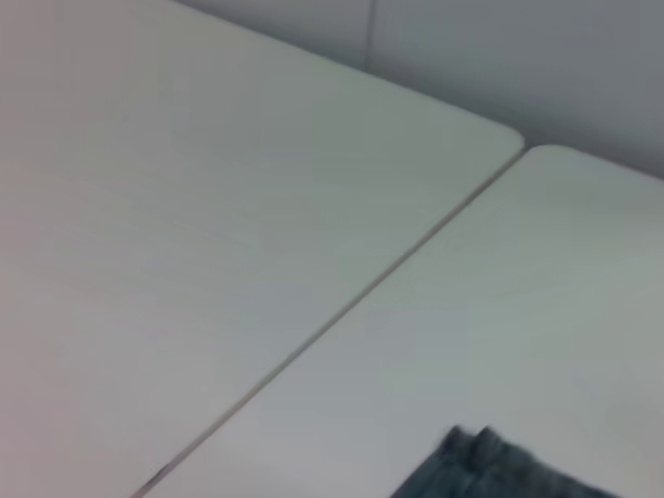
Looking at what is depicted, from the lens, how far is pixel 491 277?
68.5 centimetres

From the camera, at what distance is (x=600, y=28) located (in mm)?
811

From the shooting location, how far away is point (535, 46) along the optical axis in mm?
851

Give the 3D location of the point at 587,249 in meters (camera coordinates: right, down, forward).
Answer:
(0.187, 0.001, 0.721)

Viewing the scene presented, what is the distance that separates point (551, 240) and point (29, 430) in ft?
1.27

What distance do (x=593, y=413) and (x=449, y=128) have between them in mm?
340

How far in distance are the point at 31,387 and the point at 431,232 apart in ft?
1.00

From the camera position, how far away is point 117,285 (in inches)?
25.56

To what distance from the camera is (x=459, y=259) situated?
70.1 cm

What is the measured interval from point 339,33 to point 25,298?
17.76 inches

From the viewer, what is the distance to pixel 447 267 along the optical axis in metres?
0.69

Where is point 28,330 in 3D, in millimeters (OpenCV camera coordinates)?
(-184, 50, 608)

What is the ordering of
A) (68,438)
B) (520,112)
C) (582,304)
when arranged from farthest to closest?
(520,112) > (582,304) > (68,438)

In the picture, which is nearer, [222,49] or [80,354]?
[80,354]

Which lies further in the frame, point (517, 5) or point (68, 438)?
point (517, 5)

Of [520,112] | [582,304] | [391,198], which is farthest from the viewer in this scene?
[520,112]

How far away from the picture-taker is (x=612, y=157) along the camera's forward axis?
861 millimetres

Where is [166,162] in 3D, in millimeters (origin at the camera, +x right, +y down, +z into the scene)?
(-130, -68, 776)

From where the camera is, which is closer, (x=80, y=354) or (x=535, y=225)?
(x=80, y=354)

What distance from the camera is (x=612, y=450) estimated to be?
562mm

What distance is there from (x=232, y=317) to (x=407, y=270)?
13.1 cm

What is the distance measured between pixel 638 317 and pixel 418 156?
0.24 metres

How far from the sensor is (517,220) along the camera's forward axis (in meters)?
0.75
